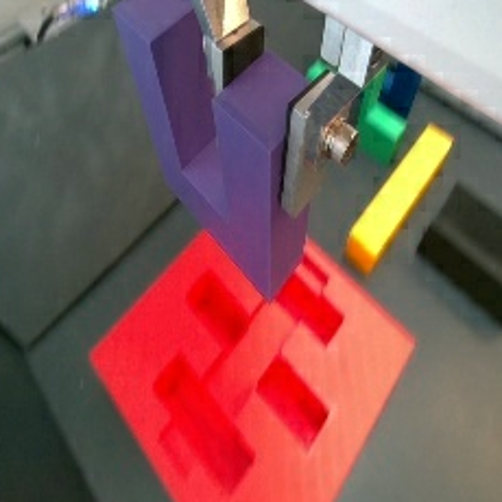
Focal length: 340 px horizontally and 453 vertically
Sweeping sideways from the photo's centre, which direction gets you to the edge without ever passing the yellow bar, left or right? Left
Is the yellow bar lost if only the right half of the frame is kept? No
